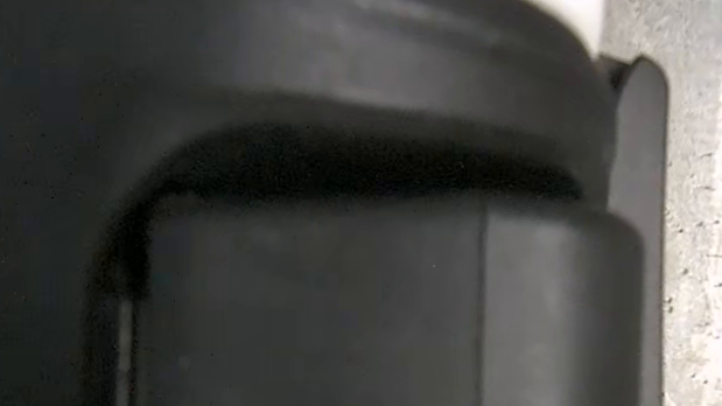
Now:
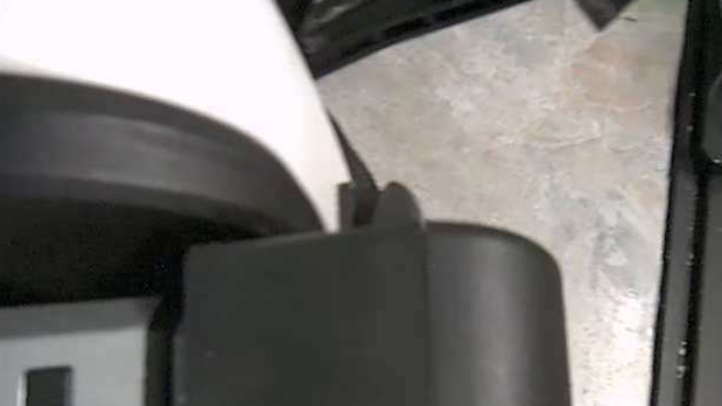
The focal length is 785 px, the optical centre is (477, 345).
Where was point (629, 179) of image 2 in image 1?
out of view
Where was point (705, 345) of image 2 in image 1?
out of view
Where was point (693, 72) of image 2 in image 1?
out of view
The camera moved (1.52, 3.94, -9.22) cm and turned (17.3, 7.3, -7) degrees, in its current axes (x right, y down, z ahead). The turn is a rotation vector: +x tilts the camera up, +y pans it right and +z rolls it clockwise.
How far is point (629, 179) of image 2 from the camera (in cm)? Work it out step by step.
Same point in image 1: out of view, so can't triangulate
Depth by eye ~ 38.4 cm
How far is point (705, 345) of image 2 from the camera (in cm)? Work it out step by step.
Same point in image 1: out of view, so can't triangulate
Depth by eye ~ 37.3 cm
